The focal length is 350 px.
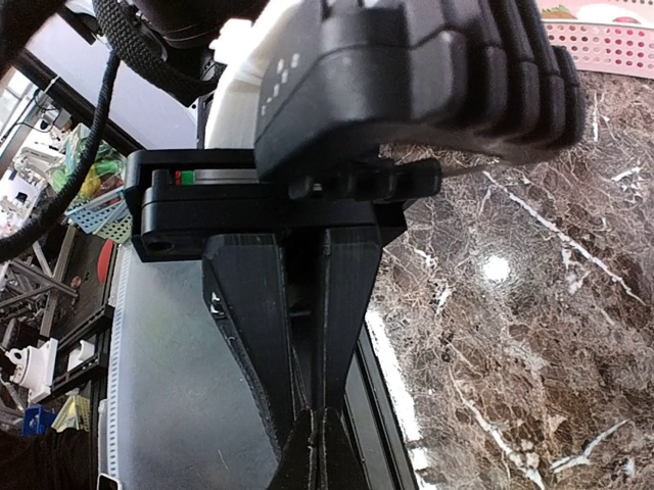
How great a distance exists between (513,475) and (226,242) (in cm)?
27.7

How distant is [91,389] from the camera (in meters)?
0.56

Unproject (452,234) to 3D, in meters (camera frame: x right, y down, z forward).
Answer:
(0.137, -0.011, 0.339)

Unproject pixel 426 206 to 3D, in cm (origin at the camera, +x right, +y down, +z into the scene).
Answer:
(12.0, -4.3, 37.1)

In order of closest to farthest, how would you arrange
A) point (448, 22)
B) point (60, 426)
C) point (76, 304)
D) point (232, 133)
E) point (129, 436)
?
point (448, 22), point (232, 133), point (129, 436), point (60, 426), point (76, 304)

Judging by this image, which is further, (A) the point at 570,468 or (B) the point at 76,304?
(B) the point at 76,304

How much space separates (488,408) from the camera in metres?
0.24

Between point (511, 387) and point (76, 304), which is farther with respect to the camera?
point (76, 304)

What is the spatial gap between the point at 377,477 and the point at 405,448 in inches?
1.44

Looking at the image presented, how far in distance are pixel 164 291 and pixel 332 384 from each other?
1.756 ft

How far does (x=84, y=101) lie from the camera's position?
1.690 ft

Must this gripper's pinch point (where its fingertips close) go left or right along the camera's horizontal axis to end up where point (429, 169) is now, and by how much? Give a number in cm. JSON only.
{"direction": "right", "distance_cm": 1.9}

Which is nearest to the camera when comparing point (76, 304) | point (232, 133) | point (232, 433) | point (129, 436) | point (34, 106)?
point (232, 133)

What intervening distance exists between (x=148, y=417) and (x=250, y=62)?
1.758 feet

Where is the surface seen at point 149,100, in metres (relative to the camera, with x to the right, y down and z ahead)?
(-0.315, -0.272, 0.568)

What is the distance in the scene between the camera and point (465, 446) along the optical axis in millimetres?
236

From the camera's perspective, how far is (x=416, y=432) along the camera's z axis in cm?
26.4

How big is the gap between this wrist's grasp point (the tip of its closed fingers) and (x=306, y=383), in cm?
2.2

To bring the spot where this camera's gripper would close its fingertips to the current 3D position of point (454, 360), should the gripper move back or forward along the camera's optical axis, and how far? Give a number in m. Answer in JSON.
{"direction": "forward", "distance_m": 0.185}

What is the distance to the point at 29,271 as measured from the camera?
98.30 inches

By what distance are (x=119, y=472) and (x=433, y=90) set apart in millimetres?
635

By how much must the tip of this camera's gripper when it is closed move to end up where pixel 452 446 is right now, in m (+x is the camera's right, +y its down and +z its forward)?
(0.111, 0.114, 0.148)

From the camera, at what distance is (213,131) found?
91 millimetres

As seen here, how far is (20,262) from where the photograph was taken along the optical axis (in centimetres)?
244.6

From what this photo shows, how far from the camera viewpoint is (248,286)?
9.1 centimetres

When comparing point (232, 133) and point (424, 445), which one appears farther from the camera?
point (424, 445)

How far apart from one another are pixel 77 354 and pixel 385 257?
29.36 inches
